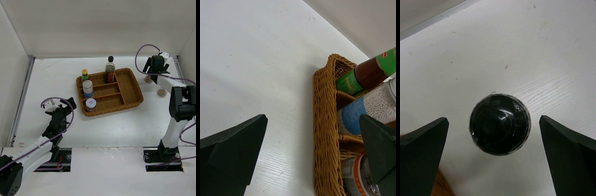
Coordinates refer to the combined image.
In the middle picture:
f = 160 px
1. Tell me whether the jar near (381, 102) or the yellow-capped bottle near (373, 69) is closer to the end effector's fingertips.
The jar is closer.
